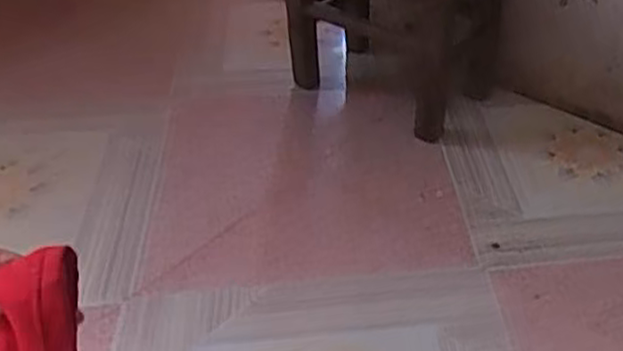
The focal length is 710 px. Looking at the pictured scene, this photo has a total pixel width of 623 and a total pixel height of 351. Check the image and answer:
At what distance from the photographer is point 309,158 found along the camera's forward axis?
3.627ft

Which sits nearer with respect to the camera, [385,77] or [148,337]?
[148,337]

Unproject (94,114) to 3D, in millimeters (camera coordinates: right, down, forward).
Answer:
(-339, -99, 1178)

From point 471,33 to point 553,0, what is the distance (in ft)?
0.470

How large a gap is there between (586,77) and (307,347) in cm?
62.8

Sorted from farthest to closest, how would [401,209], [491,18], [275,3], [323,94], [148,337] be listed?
[275,3], [323,94], [491,18], [401,209], [148,337]

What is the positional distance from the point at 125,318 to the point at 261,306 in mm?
157

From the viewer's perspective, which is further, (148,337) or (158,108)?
(158,108)

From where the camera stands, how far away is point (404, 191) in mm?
1016

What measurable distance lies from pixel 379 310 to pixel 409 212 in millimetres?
184

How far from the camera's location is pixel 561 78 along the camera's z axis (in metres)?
1.121

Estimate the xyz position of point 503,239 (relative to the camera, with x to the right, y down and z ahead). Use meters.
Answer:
(0.251, 0.084, 0.921)

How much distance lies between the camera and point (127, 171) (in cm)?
107.0

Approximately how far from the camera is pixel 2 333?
507mm

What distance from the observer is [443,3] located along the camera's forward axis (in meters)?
1.096

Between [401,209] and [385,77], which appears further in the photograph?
[385,77]

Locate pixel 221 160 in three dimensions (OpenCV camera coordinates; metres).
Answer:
(-0.136, -0.024, 1.128)

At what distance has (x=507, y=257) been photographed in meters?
0.901

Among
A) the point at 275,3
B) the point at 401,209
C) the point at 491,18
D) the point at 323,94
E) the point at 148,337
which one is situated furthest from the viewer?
the point at 275,3

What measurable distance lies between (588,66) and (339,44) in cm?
47.5

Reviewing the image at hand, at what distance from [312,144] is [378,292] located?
0.333m

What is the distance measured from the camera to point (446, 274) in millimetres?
882

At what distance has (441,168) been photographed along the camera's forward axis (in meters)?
1.046
